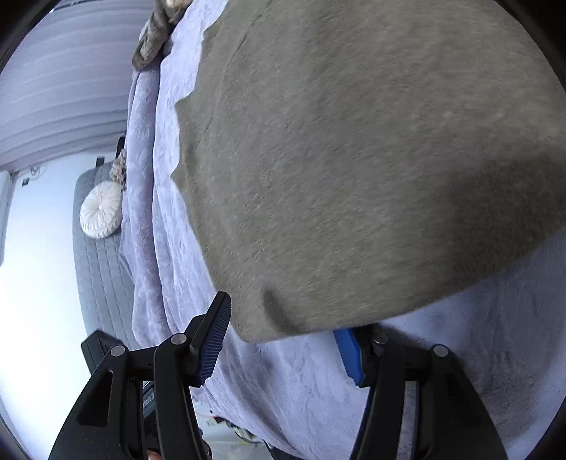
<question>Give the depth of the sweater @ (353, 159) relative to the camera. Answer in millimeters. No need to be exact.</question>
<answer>72</answer>
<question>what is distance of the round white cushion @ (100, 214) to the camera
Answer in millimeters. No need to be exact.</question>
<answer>939</answer>
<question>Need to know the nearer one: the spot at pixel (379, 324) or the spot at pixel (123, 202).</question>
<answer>spot at pixel (379, 324)</answer>
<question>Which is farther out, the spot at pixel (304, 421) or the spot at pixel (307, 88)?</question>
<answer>spot at pixel (304, 421)</answer>
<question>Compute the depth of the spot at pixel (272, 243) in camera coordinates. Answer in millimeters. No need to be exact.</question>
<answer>116</answer>
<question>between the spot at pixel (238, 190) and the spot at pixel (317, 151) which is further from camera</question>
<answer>spot at pixel (238, 190)</answer>
